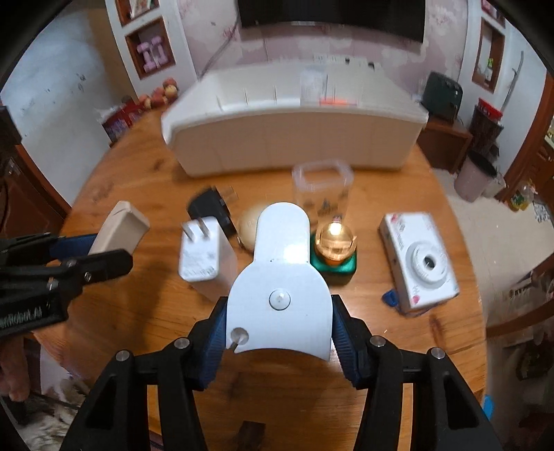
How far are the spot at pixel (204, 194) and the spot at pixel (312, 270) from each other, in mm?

Close to 149mm.

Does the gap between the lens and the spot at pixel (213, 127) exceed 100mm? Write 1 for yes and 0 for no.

1

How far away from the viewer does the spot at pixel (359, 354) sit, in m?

0.07m or so.

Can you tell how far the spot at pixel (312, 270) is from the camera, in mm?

Close to 101mm.

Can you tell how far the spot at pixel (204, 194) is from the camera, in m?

It's roughly 0.20m from the lens.

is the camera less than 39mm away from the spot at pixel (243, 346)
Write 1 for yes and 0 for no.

0

